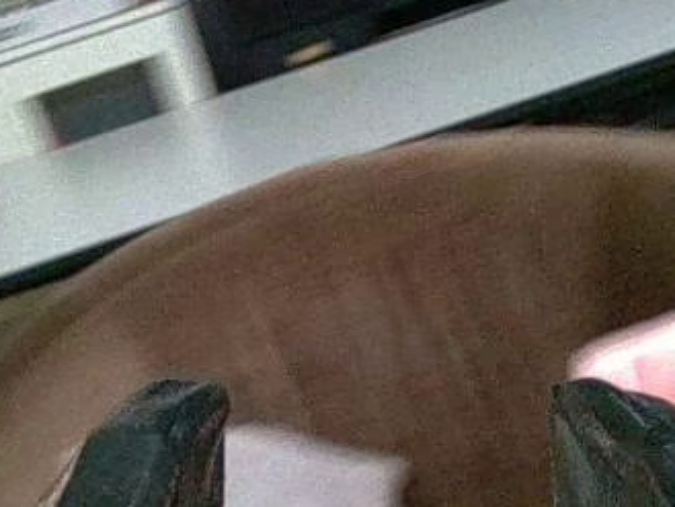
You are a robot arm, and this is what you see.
Less than 0.05 m from the camera: is that where the spot at pixel (581,503) is?
1: Yes
2: No
-> 2
From the camera's point of view, is the spot at pixel (624,60) or the spot at pixel (561,405) farther away?
1: the spot at pixel (624,60)
2: the spot at pixel (561,405)
-> 1
The spot at pixel (175,471) and the spot at pixel (134,372): which is further from the camera?
1: the spot at pixel (175,471)
2: the spot at pixel (134,372)
-> 2
How far is the spot at pixel (581,503) to the spot at pixel (175,471)?
1: 0.024 m
2: 0.048 m
-> 2
need distance the spot at pixel (624,60) to the spot at pixel (134,372)
1: 0.627 m
2: 0.286 m
-> 1
Roughly how far is the spot at pixel (561,405) from the spot at pixel (501,384) in the actual scene?
1: 1.005 m
2: 0.676 m
-> 2
Find the depth of the spot at pixel (335,464).
1: 0.677 m
2: 0.444 m
-> 1
